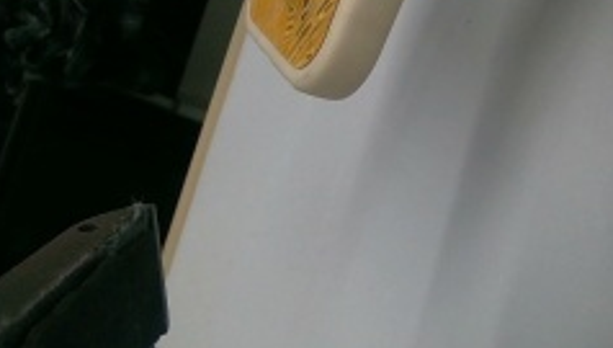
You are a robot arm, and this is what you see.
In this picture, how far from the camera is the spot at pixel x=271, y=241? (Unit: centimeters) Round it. I'd say 30 cm.
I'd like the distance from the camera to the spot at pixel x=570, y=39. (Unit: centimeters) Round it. Depth: 17 cm.
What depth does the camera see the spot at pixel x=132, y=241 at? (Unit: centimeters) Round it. The depth is 8 cm.
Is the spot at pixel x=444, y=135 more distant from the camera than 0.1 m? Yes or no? yes
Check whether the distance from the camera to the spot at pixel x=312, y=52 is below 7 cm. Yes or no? no
